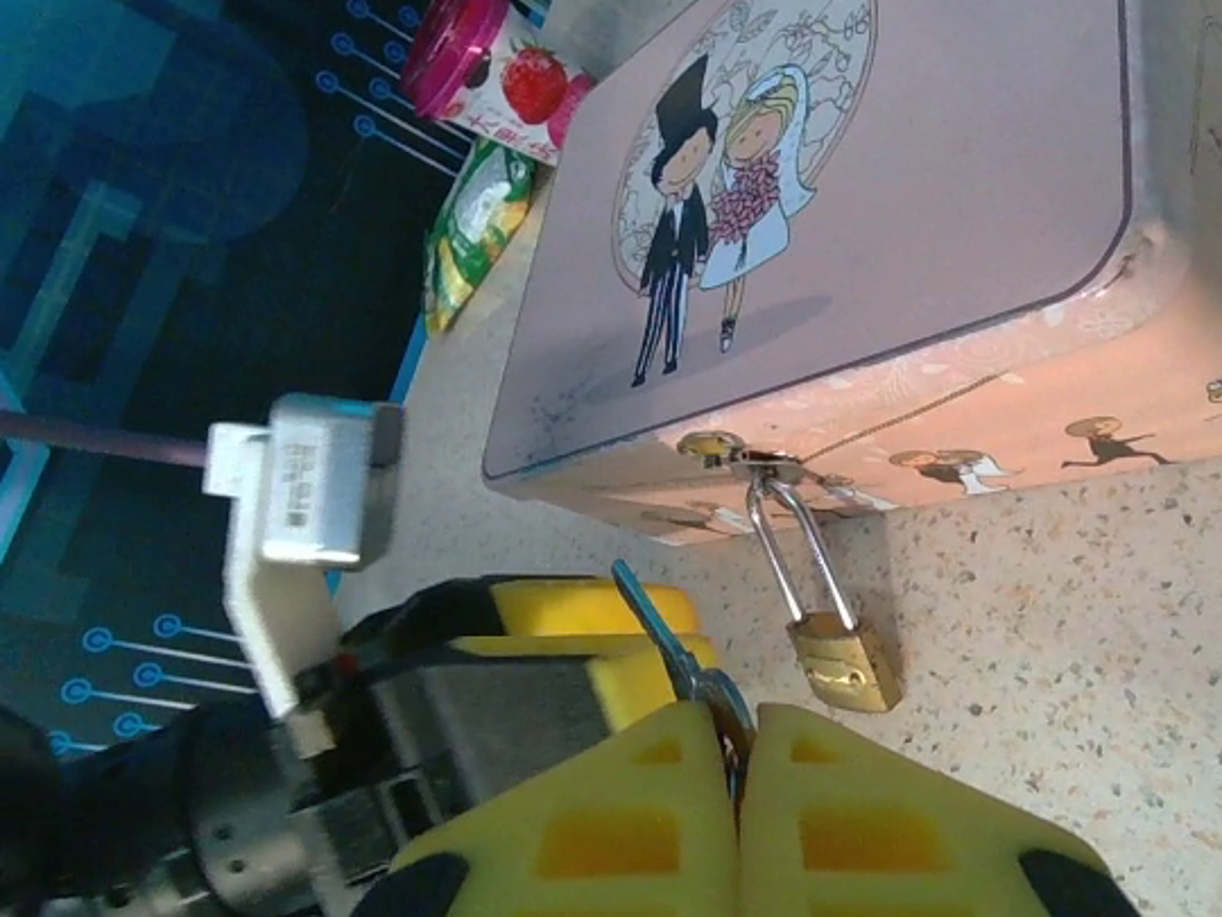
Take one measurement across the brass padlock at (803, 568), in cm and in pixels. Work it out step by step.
Actual span ~ 7.9 cm
Endpoints: (758, 469), (869, 713)
Apparent span = sqrt((869 - 758)**2 + (713 - 469)**2) = 268 px
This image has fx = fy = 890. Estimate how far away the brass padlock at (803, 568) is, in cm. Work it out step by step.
Distance = focal length * actual span / apparent span = 890 * 7.9 / 268 = 26.2 cm
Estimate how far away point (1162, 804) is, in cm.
19.3
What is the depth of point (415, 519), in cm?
59.3
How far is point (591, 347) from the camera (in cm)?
28.6
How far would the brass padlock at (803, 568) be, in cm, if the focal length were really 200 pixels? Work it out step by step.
Distance = focal length * actual span / apparent span = 200 * 7.9 / 268 = 5.9 cm
